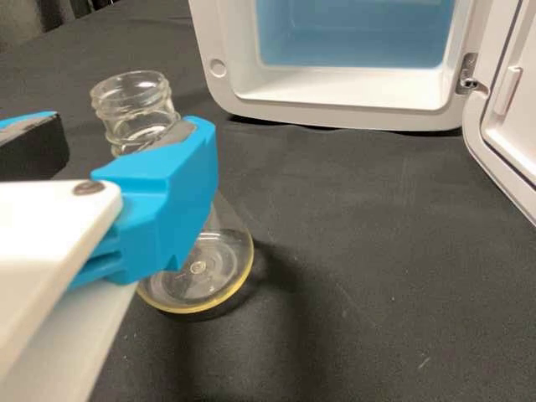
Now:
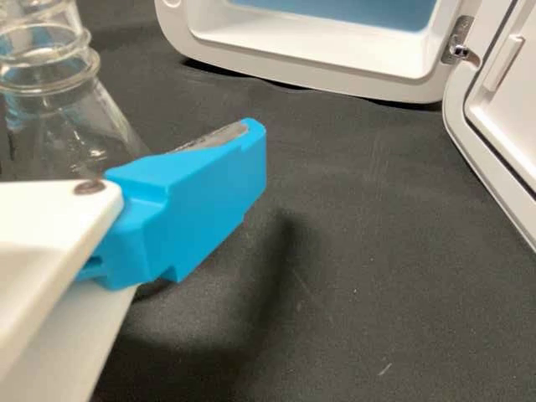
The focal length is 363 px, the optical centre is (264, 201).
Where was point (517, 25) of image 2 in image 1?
[513, 58]
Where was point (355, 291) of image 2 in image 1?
[393, 298]
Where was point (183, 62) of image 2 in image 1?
[230, 119]
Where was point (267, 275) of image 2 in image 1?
[315, 289]
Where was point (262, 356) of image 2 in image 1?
[316, 355]
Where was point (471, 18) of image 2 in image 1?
[476, 54]
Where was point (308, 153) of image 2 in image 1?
[343, 184]
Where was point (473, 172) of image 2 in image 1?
[498, 187]
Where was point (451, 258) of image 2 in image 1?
[481, 265]
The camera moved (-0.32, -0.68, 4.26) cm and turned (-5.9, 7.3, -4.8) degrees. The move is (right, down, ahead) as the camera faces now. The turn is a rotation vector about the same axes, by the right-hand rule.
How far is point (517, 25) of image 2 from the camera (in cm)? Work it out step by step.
In image 1: (513, 58)
Lens distortion: small
Corrected for the turn = (513, 58) rotated by (5.9, -7.3, 4.8) degrees = (471, 45)
Disparity in x = 471 - 517 = -46 px
Pixels from centre = 471 - 264 = 207 px
Depth = (focal length · move right - pixels from centre · move ahead) / disparity = (363 · (-0.32) - 207 · 4.26) / (-46) = (-116.16 - 881.82) / (-46) = -997.98 / (-46) = 21.7 cm
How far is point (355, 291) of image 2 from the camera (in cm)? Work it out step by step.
In image 1: (393, 298)
Lens distortion: small
Corrected for the turn = (393, 298) rotated by (5.9, -7.3, 4.8) degrees = (334, 264)
Disparity in y = 264 - 291 = -27 px
Pixels from centre = 264 - 201 = 63 px
Depth = (focal length · move down - pixels from centre · move ahead) / disparity = (363 · (-0.68) - 63 · 4.26) / (-27) = (-246.84 - 268.38) / (-27) = -515.22 / (-27) = 19.1 cm
